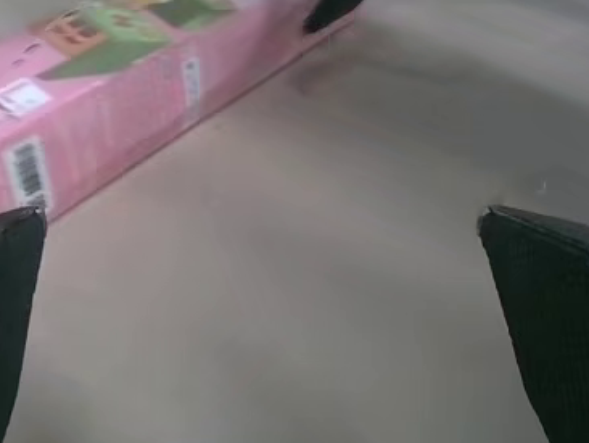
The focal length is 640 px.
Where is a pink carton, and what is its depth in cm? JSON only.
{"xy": [41, 116], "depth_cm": 20.7}
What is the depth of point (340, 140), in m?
0.266
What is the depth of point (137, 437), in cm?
16.9
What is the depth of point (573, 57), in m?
0.308
